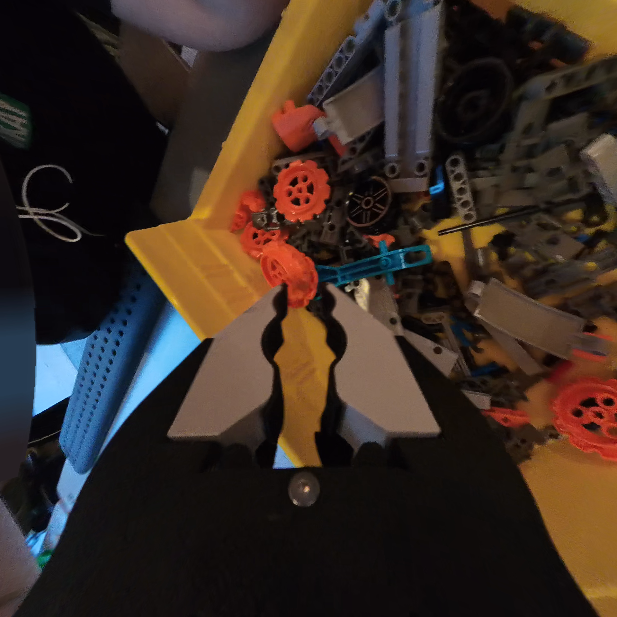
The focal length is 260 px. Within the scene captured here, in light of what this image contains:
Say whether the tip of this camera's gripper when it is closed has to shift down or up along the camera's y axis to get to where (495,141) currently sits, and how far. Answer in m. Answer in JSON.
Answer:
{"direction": "up", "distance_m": 0.069}

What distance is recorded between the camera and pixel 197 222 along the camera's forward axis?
19.9 centimetres

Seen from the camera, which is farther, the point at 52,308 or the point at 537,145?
the point at 52,308

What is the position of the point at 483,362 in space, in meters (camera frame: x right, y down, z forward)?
(0.114, 0.036, 0.169)

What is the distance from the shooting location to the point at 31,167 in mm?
200

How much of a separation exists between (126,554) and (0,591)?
84.6cm

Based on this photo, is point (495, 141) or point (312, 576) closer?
point (312, 576)

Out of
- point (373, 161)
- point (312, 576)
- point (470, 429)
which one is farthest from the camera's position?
point (373, 161)

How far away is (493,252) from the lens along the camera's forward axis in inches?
6.00

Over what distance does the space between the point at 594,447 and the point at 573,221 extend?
11.4 cm

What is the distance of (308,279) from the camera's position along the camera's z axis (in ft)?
0.47

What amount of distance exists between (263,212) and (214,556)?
0.20 meters

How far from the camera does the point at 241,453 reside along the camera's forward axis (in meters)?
0.06

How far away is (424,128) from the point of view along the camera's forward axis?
130 mm

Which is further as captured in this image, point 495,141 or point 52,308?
point 52,308

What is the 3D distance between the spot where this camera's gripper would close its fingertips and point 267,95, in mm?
115

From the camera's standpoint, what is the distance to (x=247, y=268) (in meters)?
0.20

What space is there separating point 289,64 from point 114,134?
0.682ft

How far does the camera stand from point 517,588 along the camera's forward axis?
0.128 ft

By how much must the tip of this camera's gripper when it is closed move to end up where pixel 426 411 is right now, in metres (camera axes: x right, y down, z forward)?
(0.033, 0.041, -0.084)

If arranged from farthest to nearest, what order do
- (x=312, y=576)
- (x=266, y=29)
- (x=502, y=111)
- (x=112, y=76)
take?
1. (x=112, y=76)
2. (x=266, y=29)
3. (x=502, y=111)
4. (x=312, y=576)

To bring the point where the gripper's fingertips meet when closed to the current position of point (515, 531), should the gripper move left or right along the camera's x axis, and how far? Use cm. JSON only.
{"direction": "right", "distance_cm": 4.0}

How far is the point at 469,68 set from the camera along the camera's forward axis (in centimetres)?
11.5

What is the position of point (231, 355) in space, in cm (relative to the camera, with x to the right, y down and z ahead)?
(-2.6, 1.6, 8.7)

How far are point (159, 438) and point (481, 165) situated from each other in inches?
7.22

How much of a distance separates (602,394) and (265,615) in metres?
0.18

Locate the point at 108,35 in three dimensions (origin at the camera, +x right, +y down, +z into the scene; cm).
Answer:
(-32.5, -44.3, 42.0)
